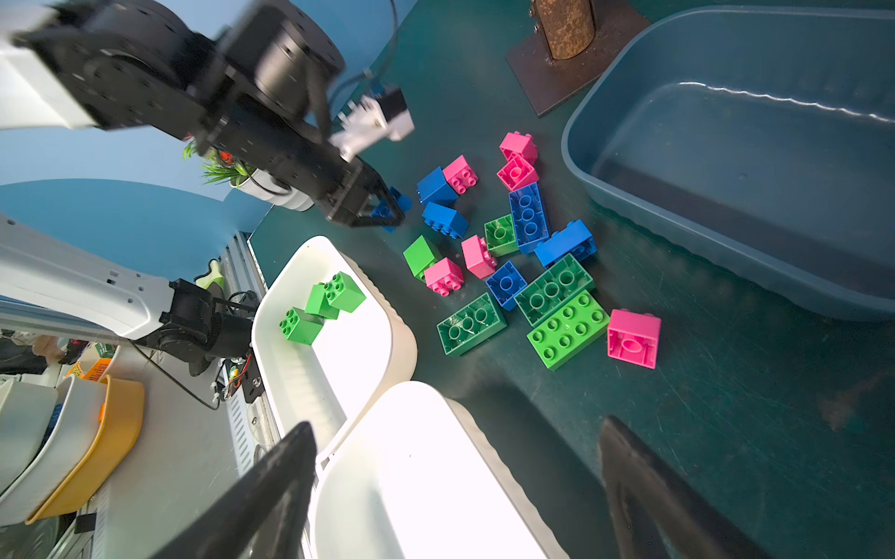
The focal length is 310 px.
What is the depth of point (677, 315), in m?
0.241
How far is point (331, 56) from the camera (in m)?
0.242
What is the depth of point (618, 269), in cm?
27.4
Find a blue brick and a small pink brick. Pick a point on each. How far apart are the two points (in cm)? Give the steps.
Blue brick: pixel (573, 239), depth ≈ 27.2 cm
Small pink brick: pixel (632, 336), depth ≈ 22.9 cm
Offset in the image plane ≈ 7.3 cm
Depth offset = 27.2 − 22.9 = 4.3 cm
Total distance = √(offset in the image plane² + depth offset²) = √(7.3² + 4.3²) = 8.5 cm
